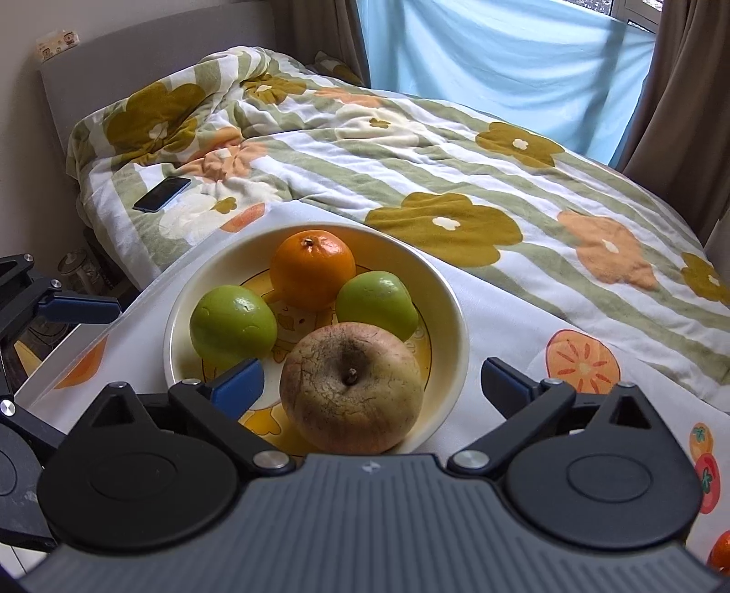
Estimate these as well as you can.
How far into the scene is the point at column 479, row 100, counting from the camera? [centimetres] 128.2 centimetres.
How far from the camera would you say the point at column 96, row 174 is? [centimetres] Depth: 64.4 centimetres.
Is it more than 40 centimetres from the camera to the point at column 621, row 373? no
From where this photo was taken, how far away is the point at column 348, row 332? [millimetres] Around 167 millimetres.
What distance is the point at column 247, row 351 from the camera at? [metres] Its depth is about 0.190 metres.
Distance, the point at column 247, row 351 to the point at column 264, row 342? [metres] roughly 0.012 metres
